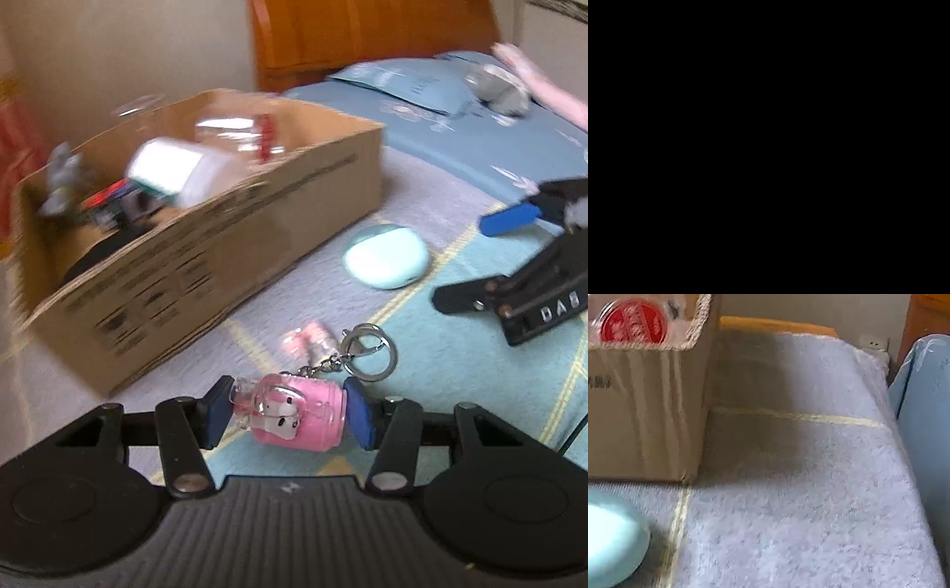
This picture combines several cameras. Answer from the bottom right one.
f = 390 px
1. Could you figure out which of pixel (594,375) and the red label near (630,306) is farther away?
the red label near (630,306)
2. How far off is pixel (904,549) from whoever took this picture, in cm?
18.9 centimeters
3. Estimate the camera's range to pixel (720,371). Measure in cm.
31.5 centimeters
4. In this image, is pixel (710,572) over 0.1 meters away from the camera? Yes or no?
yes
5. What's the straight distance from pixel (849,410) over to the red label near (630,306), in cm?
16.6 centimeters
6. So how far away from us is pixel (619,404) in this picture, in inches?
6.6 inches
